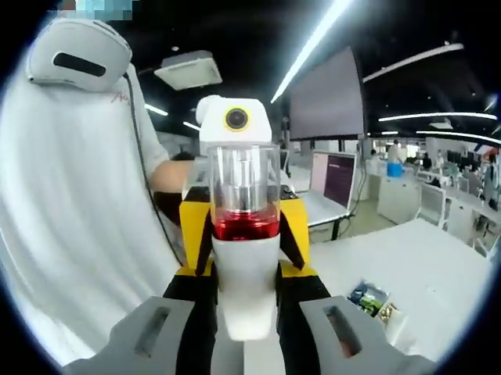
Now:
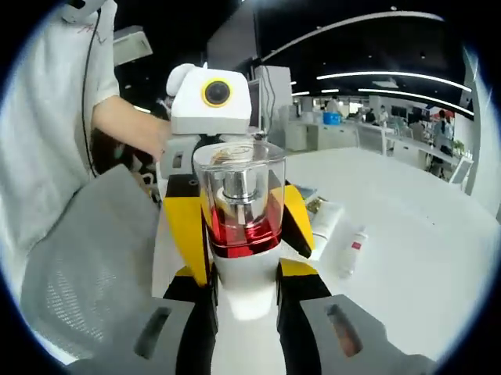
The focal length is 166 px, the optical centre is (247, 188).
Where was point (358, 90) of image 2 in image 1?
[416, 132]
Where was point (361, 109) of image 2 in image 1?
[418, 154]
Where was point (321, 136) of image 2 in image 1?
[383, 190]
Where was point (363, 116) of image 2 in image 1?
[420, 162]
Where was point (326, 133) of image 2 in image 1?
[388, 187]
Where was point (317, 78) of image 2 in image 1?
[379, 120]
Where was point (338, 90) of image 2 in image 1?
[397, 132]
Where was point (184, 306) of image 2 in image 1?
on the gripper
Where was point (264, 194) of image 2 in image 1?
moved
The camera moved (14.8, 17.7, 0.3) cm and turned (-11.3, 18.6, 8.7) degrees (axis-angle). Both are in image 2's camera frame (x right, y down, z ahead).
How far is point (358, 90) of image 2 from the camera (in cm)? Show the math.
Same point in image 1: (416, 132)
Lens distortion: too large to triangulate
Depth by eye: about 377.4 cm
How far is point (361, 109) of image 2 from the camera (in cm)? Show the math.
Same point in image 1: (418, 154)
Lens distortion: too large to triangulate
Depth by eye: about 404.2 cm
